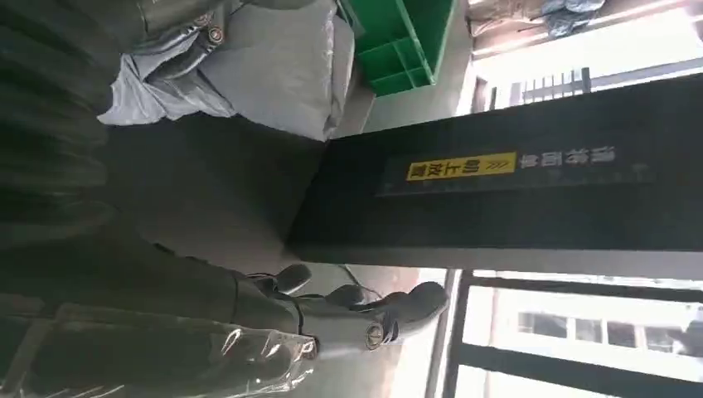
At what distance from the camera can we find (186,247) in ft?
0.872

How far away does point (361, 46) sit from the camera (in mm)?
475
